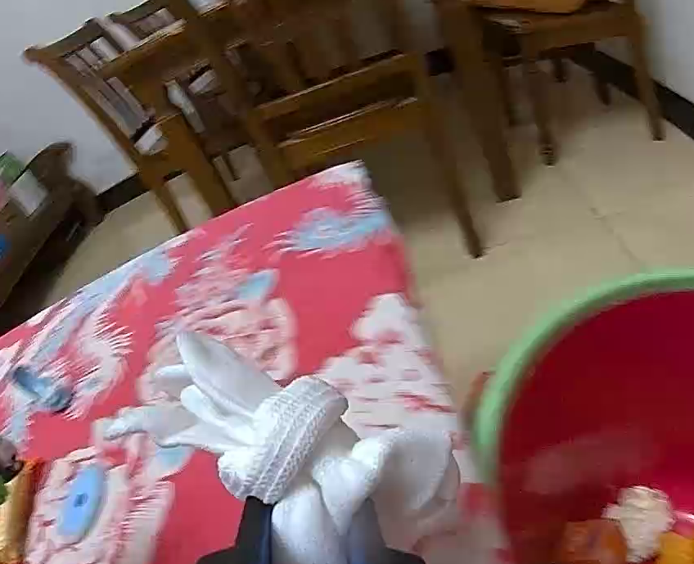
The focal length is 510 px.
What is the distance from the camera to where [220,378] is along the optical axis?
0.399 ft

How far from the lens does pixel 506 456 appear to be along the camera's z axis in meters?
0.228

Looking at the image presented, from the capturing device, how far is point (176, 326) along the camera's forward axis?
348 mm

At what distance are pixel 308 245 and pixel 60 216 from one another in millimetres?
2472

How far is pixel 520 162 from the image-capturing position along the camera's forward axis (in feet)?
4.717

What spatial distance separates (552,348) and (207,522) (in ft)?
0.659

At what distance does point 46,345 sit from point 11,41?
2495 mm

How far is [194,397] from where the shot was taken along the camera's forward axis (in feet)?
0.412

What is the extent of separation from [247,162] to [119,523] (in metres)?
2.112

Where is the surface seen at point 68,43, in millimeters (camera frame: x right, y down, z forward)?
(-836, -801, 1287)

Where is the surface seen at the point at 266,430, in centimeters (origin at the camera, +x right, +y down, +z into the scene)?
(-1.8, 3.3, 10.9)

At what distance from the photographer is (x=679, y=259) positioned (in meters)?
0.943

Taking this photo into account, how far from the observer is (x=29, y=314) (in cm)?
205.2

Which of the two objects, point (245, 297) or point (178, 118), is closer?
point (245, 297)

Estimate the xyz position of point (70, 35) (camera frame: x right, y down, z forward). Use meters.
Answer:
(-0.857, -0.858, 1.328)

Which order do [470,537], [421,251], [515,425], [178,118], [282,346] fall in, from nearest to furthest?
[470,537]
[515,425]
[282,346]
[178,118]
[421,251]

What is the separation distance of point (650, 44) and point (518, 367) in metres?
1.605

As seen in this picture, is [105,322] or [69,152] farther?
[69,152]

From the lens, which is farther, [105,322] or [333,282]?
[105,322]

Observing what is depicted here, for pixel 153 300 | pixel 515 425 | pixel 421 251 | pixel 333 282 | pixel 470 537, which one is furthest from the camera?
pixel 421 251

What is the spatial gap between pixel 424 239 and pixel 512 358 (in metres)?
1.072

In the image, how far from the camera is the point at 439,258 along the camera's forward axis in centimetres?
122.4

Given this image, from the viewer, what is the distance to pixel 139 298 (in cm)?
40.9
